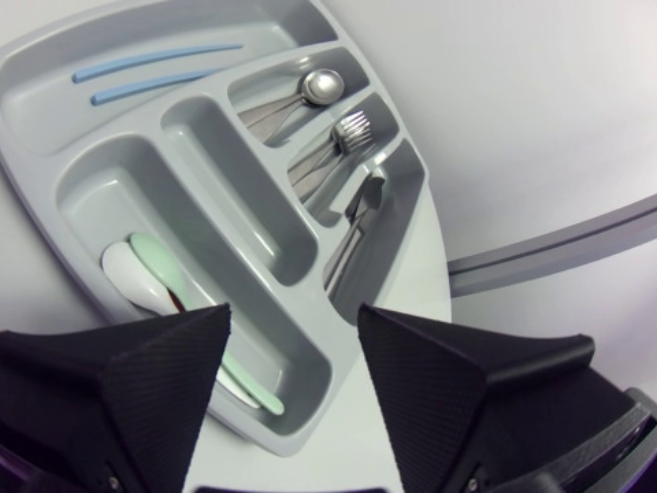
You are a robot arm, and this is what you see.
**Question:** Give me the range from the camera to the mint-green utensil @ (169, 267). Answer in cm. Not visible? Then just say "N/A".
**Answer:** 15.3 centimetres

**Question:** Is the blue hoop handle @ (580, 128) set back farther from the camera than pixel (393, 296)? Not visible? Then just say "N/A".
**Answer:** N/A

